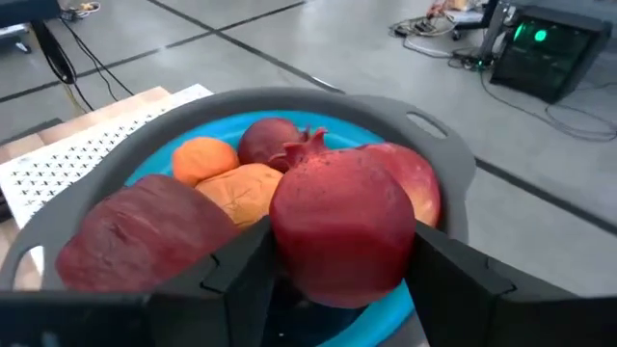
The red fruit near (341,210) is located 1.1 inches from the end effector's fingertips.
